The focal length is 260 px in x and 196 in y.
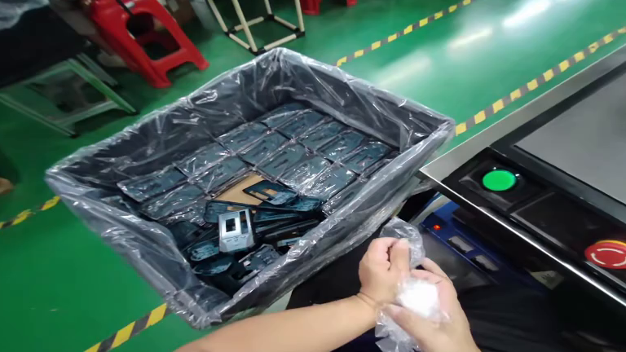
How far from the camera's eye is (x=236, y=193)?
0.675 metres

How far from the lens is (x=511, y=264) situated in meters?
0.638

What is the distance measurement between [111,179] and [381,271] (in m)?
0.635

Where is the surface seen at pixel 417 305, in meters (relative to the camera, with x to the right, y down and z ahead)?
(0.109, 0.178, 0.233)

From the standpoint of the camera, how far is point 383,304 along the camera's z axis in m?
0.254

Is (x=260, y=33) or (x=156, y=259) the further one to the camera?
(x=260, y=33)

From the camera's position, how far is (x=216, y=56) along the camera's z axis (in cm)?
187.3

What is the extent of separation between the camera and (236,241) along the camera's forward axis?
19.12 inches

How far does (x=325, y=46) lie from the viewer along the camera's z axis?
197.4 cm

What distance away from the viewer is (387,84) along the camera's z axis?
241.6cm

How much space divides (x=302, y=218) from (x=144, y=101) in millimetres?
1751

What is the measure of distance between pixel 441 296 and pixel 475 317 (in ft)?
0.571

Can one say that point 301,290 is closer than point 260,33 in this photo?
Yes

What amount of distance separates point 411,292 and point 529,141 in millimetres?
282

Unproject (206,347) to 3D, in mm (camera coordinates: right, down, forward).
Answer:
(-102, 215, 216)

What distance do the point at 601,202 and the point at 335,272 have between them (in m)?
0.378

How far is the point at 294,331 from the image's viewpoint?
23.2 centimetres

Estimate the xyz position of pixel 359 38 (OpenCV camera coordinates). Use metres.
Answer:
(0.332, -1.231, 2.006)

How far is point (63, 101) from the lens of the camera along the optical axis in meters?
1.745

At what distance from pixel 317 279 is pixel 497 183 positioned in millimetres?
346
